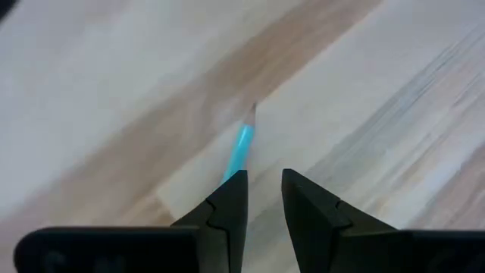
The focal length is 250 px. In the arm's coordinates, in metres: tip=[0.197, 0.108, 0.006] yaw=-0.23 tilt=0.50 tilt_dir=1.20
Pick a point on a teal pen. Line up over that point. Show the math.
Teal pen: pixel (239, 152)
Where the gripper would land: (260, 180)
Error right in the picture ≈ -0.011 m
Error up in the picture ≈ 0.014 m
Picture right, in the arm's axes = (cos(yaw), sin(yaw)) = (cos(-0.23), sin(-0.23)) = (0.974, -0.228)
Picture up, in the arm's axes = (-sin(yaw), cos(yaw)) = (0.228, 0.974)
Move = error right × picture right + error up × picture up = -0.011 × (0.974, -0.228) + 0.014 × (0.228, 0.974) = (-0.008, 0.016) m
Goal = tip + move = (0.197, 0.108) + (-0.008, 0.016) = (0.189, 0.124) m
Distance to move = √((-0.008)² + 0.016²) = 0.018 m
Lined up before moving (within 0.02 m)? 0.018 < 0.02, so yes
